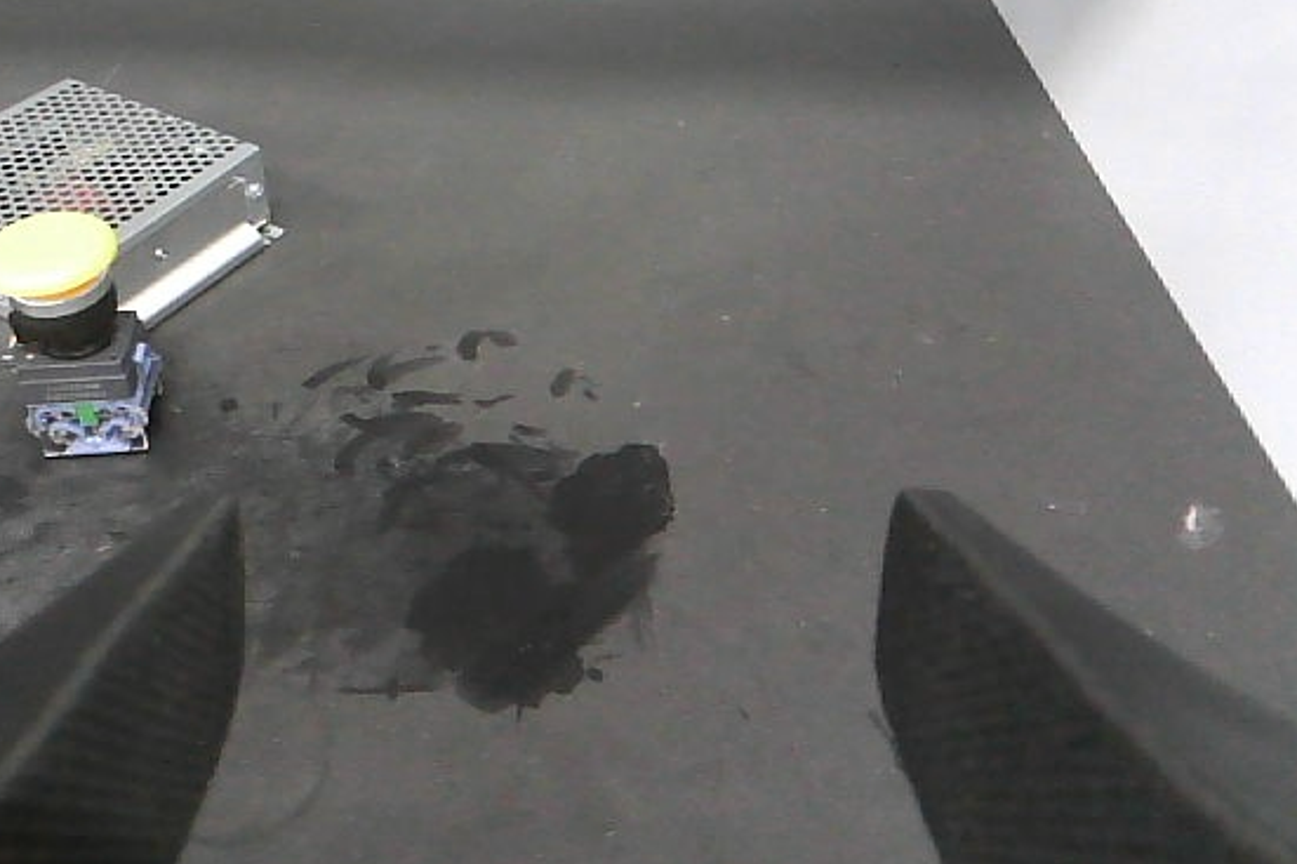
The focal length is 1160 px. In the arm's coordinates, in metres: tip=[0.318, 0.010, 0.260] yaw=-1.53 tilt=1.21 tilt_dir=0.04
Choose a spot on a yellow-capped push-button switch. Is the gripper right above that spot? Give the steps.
Yellow-capped push-button switch: pixel (43, 257)
Spot straight below the gripper: below the image
Error right in the image ≈ -0.147 m
Error up in the image ≈ 0.192 m
Image right, in the arm's axes = (cos(yaw), sin(yaw)) = (cos(-1.53), sin(-1.53)) = (0.041, -0.999)
Image up, in the arm's axes = (-sin(yaw), cos(yaw)) = (0.999, 0.041)
Move = error right × image right + error up × image up = -0.147 × (0.041, -0.999) + 0.192 × (0.999, 0.041) = (0.186, 0.155) m
Goal = tip + move = (0.318, 0.010) + (0.186, 0.155) = (0.504, 0.165) m
Distance to move = √(0.186² + 0.155²) = 0.242 m
Lined up (within 0.02 m)? 0.242 ≥ 0.02, so no
